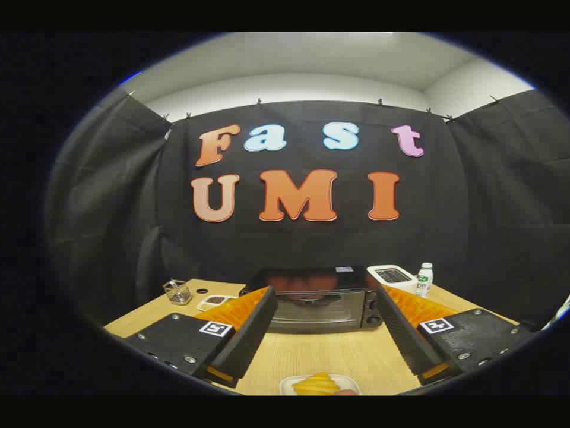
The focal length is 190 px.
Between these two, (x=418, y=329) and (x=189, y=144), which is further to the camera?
(x=189, y=144)

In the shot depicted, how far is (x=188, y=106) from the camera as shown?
1260 mm

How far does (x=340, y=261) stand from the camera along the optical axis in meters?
0.822

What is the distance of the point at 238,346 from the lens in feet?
0.222

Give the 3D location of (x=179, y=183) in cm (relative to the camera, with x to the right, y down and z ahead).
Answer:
(-62.7, -19.7, 97.7)

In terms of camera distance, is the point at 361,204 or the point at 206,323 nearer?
the point at 206,323

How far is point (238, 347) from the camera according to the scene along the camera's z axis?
0.067 meters

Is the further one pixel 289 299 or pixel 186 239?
pixel 186 239

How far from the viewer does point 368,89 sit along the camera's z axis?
43.38 inches

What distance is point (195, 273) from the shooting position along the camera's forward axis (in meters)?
0.933

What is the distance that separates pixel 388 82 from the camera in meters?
1.109

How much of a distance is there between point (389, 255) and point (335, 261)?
265 mm

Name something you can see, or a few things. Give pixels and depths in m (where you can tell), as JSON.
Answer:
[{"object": "small white dish", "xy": [215, 302]}, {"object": "wooden table", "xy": [326, 356], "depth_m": 0.321}, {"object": "small white bottle", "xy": [424, 279], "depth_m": 0.466}, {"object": "white appliance", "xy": [392, 276], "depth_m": 0.505}, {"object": "black toaster oven", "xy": [320, 300], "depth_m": 0.408}, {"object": "small white plate", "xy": [287, 385]}]

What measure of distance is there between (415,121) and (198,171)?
130.6 centimetres

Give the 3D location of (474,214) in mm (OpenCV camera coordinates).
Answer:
(1012, -2, 653)

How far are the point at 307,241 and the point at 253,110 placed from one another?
90.2 cm

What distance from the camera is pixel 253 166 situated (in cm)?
92.2

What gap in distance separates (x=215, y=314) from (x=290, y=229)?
0.773m
